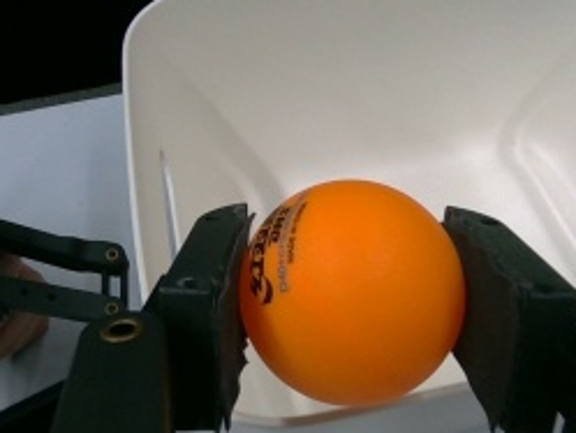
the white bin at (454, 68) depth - 29 cm
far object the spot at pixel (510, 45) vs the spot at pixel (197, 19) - the spot at pixel (510, 45)
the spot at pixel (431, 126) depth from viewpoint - 32 cm
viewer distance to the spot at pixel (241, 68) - 26 cm
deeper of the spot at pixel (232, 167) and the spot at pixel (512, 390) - the spot at pixel (232, 167)
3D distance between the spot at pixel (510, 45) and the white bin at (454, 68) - 3 cm
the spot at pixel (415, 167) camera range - 34 cm
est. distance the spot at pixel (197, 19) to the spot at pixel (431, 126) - 17 cm
